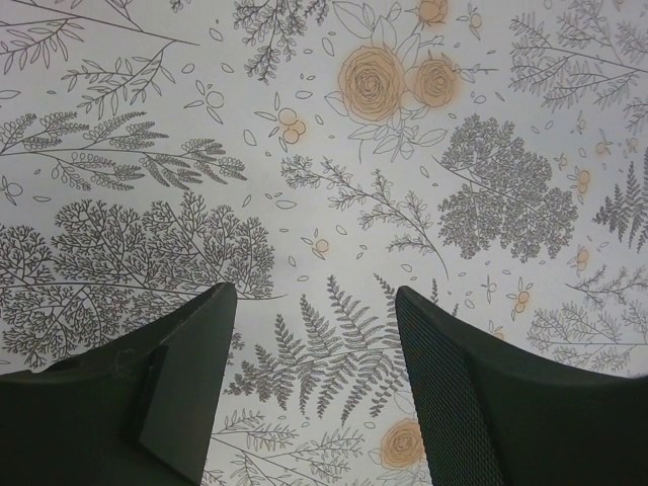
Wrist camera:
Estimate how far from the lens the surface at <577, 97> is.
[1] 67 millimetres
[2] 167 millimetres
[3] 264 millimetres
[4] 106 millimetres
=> [3]
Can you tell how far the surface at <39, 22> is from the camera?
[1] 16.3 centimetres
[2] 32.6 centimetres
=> [1]
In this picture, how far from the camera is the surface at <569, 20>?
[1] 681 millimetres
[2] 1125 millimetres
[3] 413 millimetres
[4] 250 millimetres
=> [4]
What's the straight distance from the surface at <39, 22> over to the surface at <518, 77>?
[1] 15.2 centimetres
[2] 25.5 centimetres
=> [2]
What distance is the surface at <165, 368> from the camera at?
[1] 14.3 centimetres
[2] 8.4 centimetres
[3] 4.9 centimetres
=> [2]
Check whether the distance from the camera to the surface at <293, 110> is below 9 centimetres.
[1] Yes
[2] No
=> [2]
